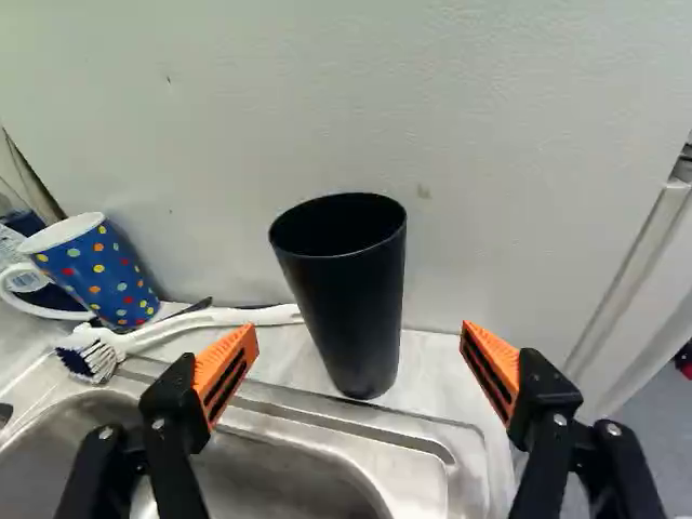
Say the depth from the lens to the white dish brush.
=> Seen from the camera, the white dish brush lies at a depth of 270 millimeters.
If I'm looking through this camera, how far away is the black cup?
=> The black cup has a depth from the camera of 133 millimeters.
